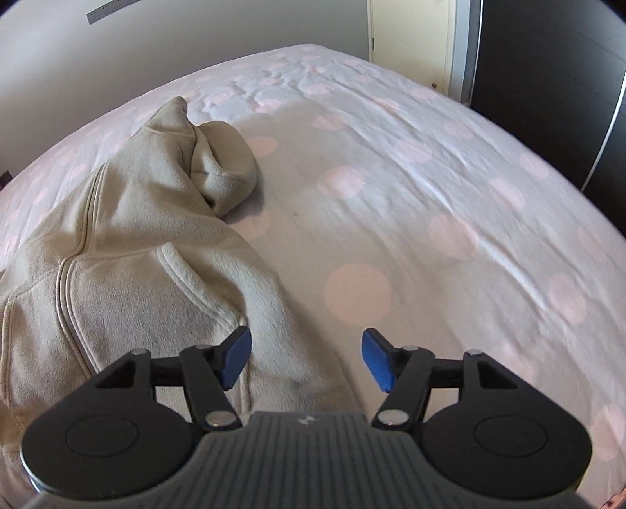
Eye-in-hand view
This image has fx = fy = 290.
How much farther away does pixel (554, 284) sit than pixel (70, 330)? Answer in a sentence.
In this image, pixel (554, 284) is behind pixel (70, 330) by roughly 6.1 cm.
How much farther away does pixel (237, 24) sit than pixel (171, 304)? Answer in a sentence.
In this image, pixel (237, 24) is behind pixel (171, 304) by roughly 118.6 cm.
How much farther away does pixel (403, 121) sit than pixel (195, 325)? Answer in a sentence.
In this image, pixel (403, 121) is behind pixel (195, 325) by roughly 29.1 cm.
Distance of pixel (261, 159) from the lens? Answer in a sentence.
The estimated depth of pixel (261, 159) from the camera is 46.9 cm.
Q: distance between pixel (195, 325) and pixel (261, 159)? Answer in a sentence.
Between pixel (195, 325) and pixel (261, 159), the distance is 33.2 cm.
